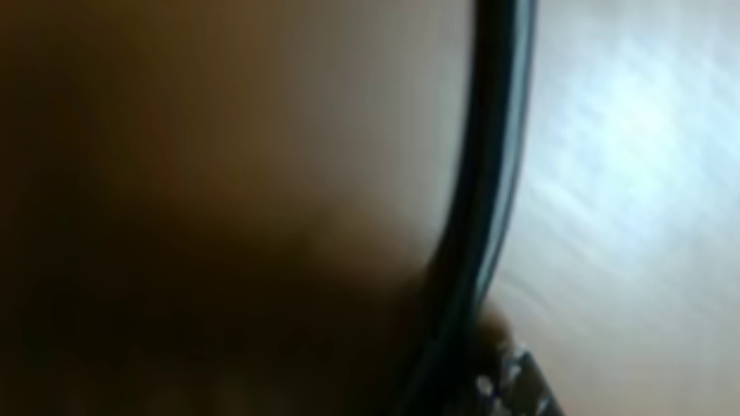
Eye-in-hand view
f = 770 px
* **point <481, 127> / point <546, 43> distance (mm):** 12
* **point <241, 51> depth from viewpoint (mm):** 80
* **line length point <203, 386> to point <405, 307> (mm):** 25
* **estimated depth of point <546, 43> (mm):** 83
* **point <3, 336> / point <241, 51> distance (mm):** 40
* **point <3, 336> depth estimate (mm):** 89
